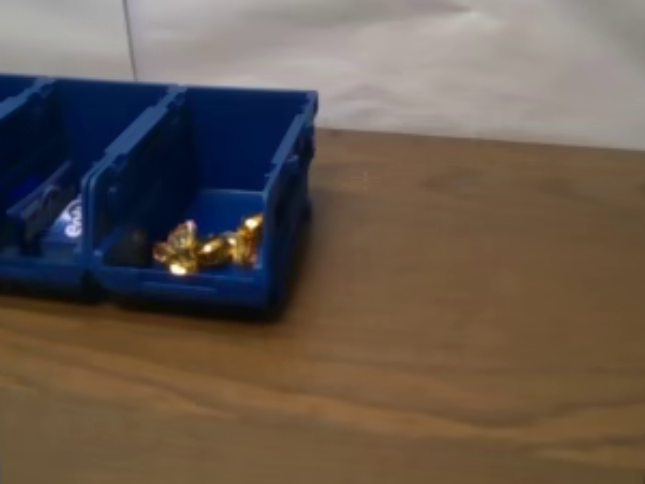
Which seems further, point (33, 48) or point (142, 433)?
point (33, 48)

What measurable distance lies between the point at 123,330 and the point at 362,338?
13.1 centimetres

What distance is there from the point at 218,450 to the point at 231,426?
0.015 metres

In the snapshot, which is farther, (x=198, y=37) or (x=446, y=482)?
(x=198, y=37)

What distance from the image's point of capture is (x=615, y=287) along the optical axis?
0.425 metres

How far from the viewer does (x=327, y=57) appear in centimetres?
58.3

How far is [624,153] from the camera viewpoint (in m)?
0.584

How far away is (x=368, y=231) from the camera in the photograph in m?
0.480

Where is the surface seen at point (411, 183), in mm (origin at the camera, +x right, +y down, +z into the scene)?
(68, -45, 538)

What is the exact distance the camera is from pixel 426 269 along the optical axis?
0.440 m

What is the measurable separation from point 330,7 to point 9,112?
259 millimetres

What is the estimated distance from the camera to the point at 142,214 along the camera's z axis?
0.425 meters

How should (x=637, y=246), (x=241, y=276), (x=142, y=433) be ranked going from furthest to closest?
(x=637, y=246)
(x=241, y=276)
(x=142, y=433)

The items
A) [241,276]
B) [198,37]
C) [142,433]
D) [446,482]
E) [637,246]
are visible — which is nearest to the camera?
[446,482]

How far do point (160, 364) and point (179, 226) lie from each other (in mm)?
131

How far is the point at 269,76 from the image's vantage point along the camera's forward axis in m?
0.601

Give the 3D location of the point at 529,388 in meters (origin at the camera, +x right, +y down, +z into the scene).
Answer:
(0.103, 0.072, 0.352)

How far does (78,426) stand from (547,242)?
1.009 ft

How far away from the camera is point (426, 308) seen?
1.333 feet

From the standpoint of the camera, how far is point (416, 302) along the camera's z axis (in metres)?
0.412

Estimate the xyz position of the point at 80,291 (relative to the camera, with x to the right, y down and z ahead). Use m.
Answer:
(-0.136, 0.028, 0.399)

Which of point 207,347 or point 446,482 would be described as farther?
point 207,347

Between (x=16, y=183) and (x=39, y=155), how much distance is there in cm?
3.1
